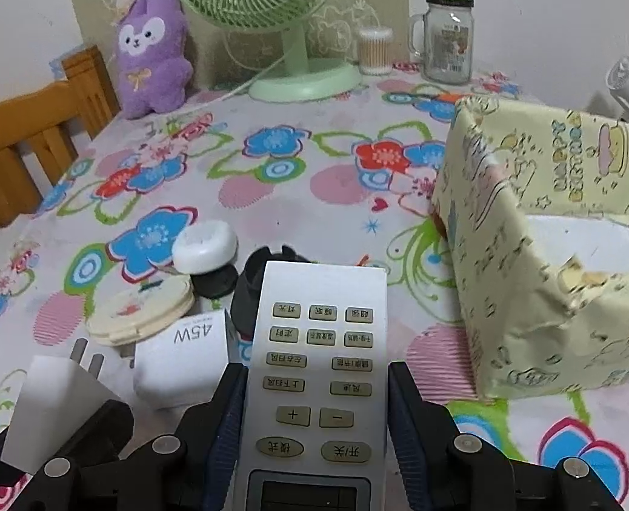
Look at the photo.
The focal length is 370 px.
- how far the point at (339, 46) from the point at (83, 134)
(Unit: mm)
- 540 millimeters
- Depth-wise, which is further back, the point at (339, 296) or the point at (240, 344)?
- The point at (240, 344)
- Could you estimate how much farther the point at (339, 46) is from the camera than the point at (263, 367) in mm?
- 477 millimeters
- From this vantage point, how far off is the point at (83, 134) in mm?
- 646 millimeters
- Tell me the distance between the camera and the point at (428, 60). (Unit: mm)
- 490 millimeters
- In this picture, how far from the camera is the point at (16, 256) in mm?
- 315 millimeters
